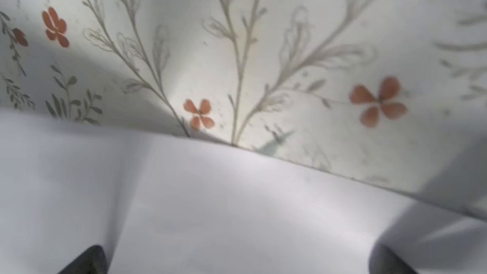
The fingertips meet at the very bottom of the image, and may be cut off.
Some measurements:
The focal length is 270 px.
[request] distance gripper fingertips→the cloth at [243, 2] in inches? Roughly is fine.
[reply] 3 in
